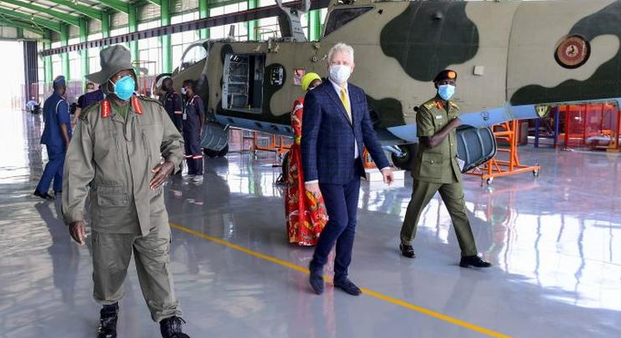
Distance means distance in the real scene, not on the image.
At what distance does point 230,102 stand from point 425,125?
5.83m

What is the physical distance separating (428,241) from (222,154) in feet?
29.0

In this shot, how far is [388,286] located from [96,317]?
2331mm

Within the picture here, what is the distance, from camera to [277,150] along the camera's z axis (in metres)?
13.5

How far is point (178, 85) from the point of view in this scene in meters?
11.5

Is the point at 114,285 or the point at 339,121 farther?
the point at 339,121

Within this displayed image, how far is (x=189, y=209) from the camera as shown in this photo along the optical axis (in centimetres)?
783

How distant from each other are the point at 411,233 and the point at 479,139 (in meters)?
3.63

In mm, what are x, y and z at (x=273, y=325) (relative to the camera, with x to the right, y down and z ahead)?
(-260, 1104, 3897)

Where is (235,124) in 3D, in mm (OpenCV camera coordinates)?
(-1413, -827, 10377)

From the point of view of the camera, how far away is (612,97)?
6506 mm

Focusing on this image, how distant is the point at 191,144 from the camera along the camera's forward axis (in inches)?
408

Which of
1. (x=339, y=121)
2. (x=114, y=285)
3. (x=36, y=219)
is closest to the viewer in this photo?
(x=114, y=285)

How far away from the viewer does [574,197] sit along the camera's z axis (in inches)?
344

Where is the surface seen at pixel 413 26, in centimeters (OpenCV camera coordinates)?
(138, -191, 746)

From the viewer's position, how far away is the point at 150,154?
134 inches

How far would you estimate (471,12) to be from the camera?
7172mm

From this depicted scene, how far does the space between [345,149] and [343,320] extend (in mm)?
1257

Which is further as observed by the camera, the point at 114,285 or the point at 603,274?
the point at 603,274

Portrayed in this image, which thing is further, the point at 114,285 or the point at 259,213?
the point at 259,213

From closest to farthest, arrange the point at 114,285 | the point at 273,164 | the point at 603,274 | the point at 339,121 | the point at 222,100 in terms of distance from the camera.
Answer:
the point at 114,285 < the point at 339,121 < the point at 603,274 < the point at 222,100 < the point at 273,164

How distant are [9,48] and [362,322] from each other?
2312 inches

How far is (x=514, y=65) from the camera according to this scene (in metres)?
6.89
